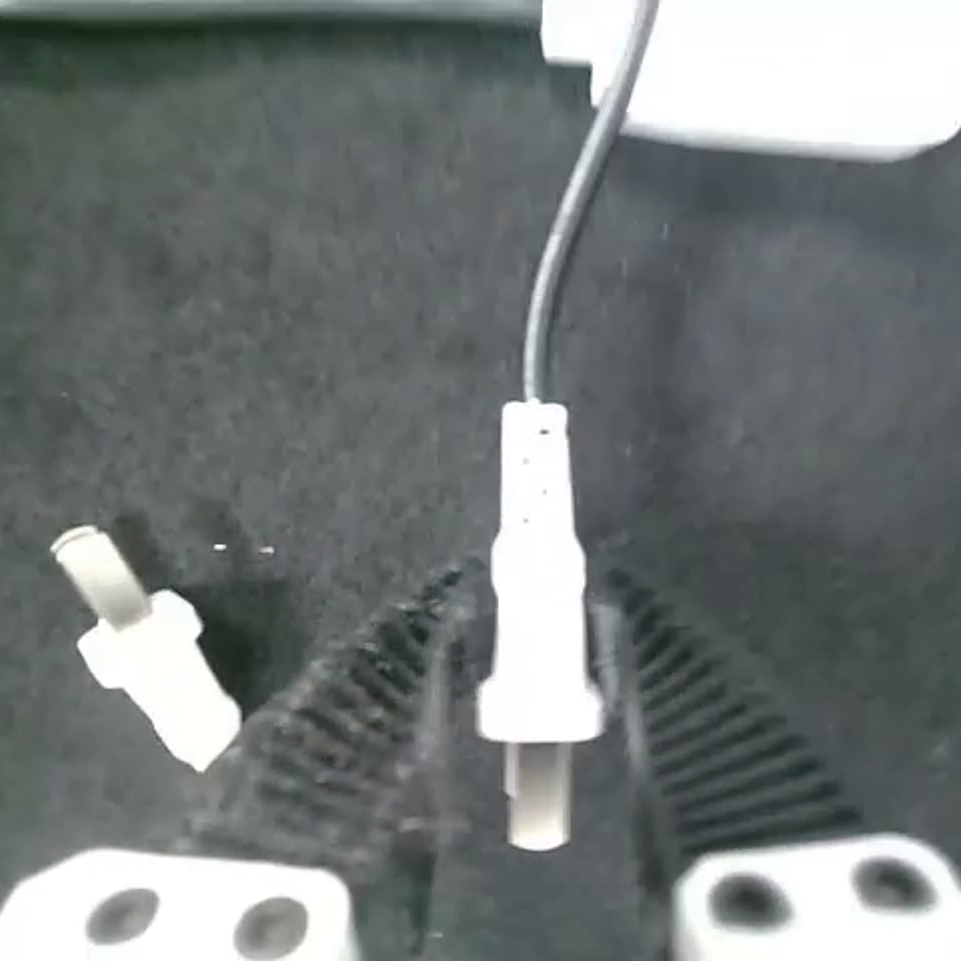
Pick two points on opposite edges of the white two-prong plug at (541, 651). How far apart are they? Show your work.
Physical span: about 6.1 cm
Endpoints: (541, 403), (541, 849)
Span in pixels = 849 - 403 = 446 px
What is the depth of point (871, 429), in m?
0.144
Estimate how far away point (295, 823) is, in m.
0.080
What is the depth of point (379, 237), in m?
0.135
